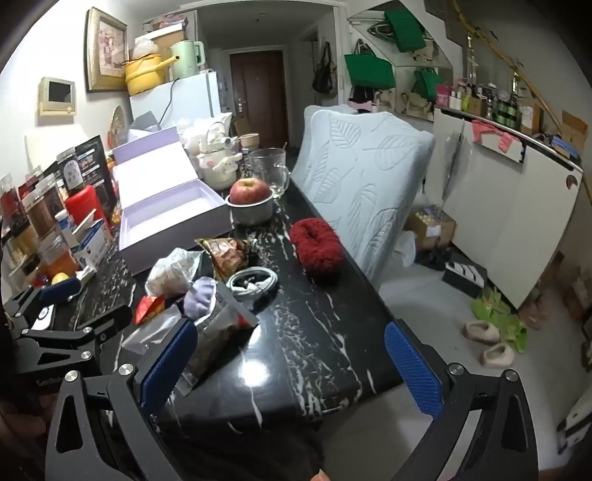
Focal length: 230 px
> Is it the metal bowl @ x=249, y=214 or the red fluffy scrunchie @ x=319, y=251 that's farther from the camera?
The metal bowl
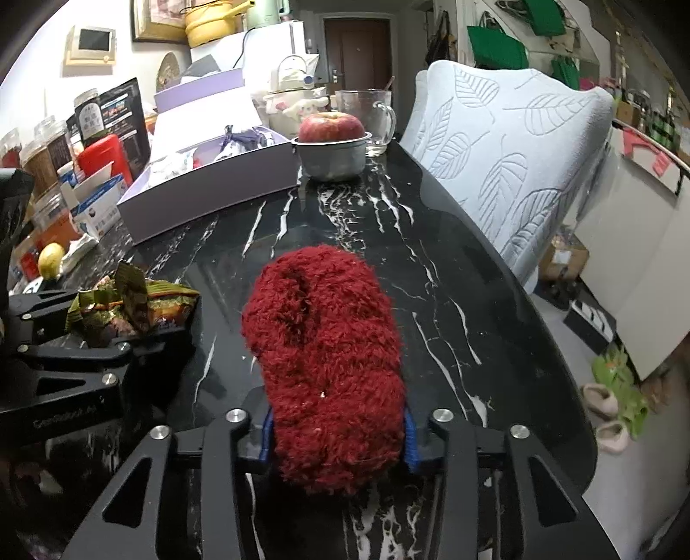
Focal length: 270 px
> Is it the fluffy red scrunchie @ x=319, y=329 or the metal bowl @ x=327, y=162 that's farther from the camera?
The metal bowl
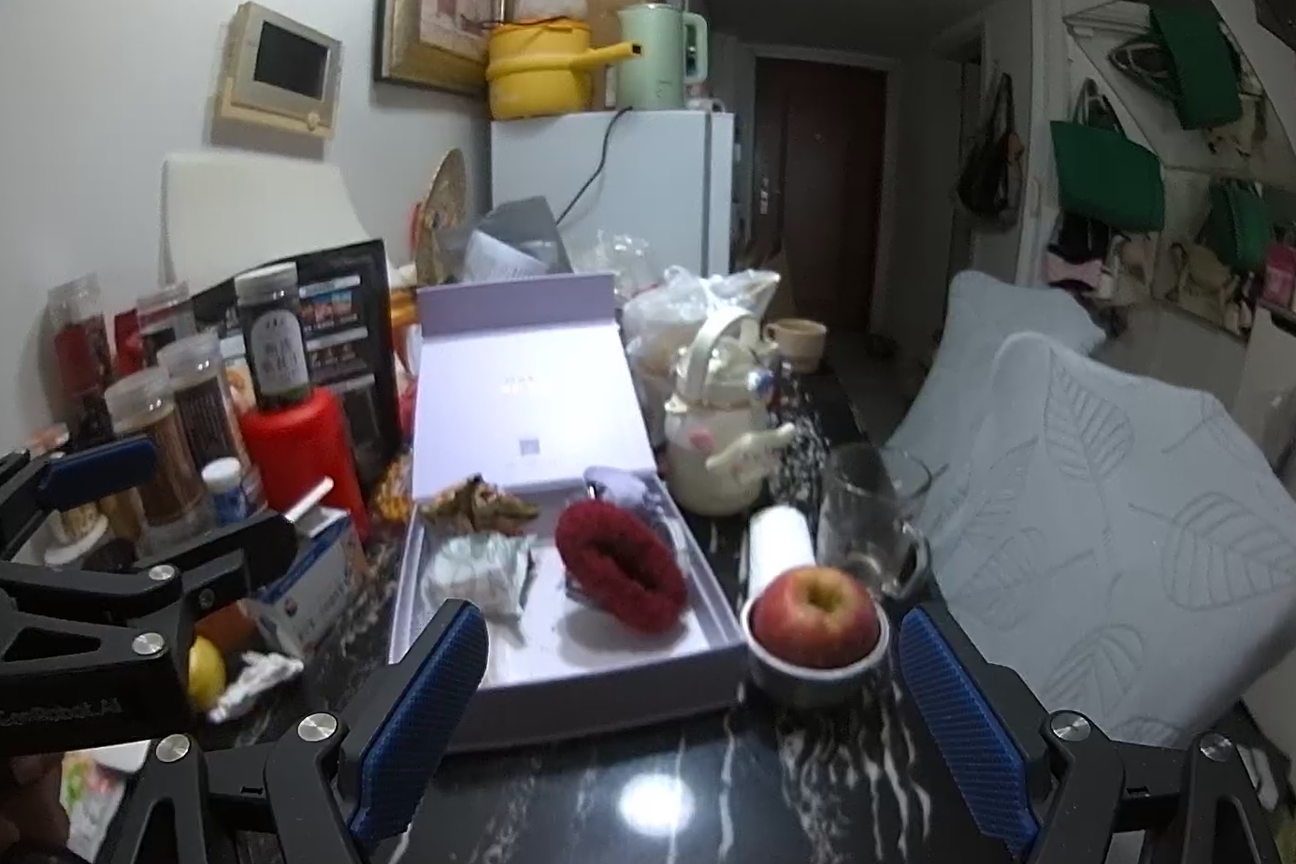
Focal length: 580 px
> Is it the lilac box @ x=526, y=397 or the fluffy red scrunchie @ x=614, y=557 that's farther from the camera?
The lilac box
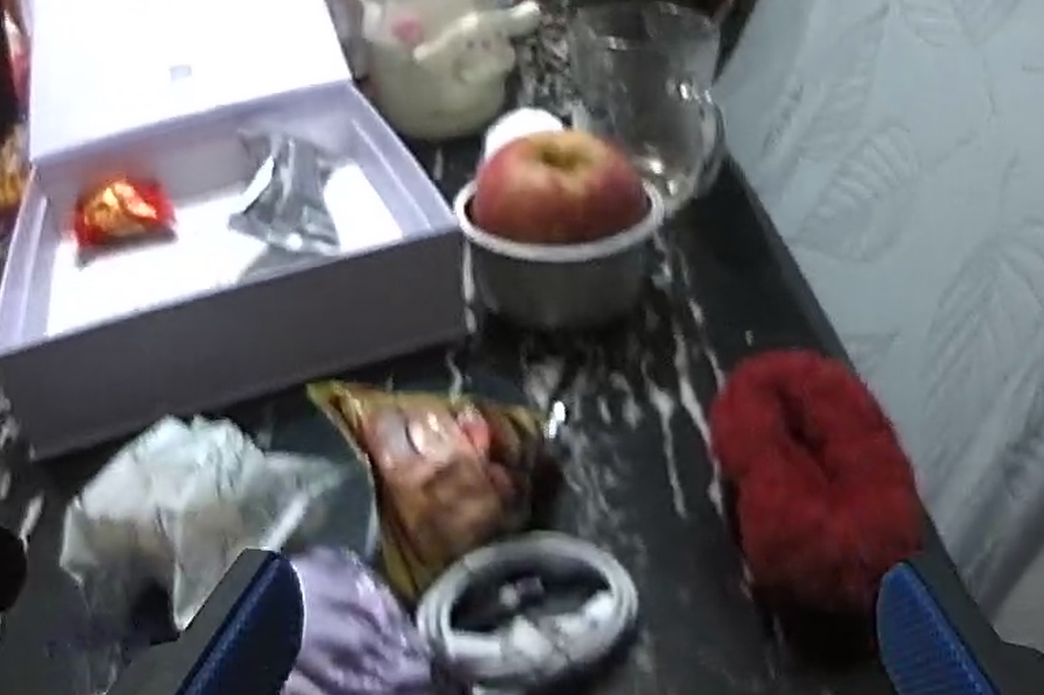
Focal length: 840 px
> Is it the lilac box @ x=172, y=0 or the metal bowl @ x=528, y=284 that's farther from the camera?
The lilac box
